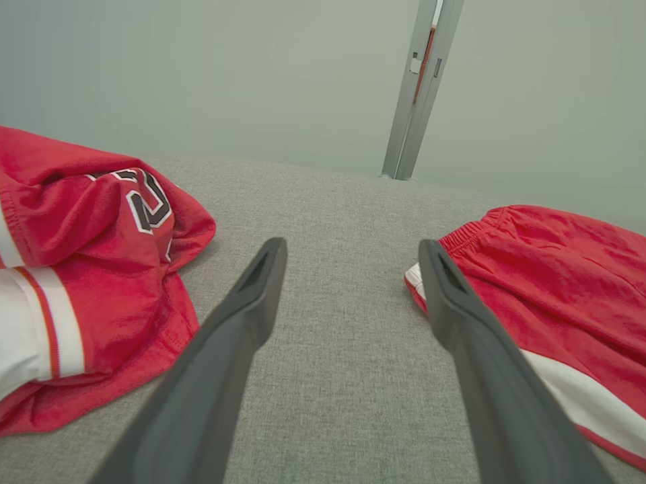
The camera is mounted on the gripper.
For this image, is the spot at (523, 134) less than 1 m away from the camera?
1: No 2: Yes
2: Yes
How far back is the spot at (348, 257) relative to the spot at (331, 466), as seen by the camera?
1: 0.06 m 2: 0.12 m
2: 0.12 m
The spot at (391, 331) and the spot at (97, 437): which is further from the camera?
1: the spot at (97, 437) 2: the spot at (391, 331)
2: the spot at (391, 331)
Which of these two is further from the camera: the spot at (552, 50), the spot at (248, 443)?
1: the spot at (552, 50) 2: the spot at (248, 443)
1: the spot at (552, 50)
